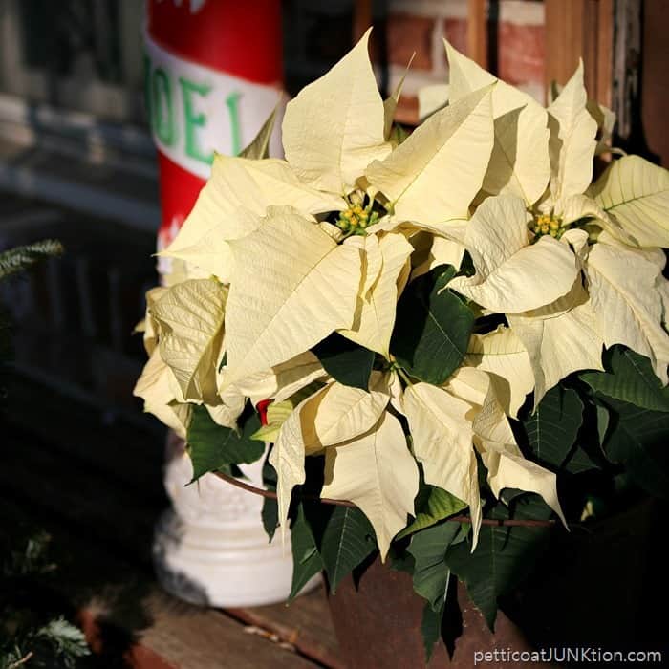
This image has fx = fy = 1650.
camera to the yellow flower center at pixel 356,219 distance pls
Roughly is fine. 124 centimeters.
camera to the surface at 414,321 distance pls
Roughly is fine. 122 centimeters.
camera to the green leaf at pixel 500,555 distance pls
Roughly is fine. 125 centimeters.
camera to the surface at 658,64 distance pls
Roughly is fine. 155 centimeters.
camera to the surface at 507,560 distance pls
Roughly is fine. 125 centimeters.
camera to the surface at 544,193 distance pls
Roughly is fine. 127 centimeters.
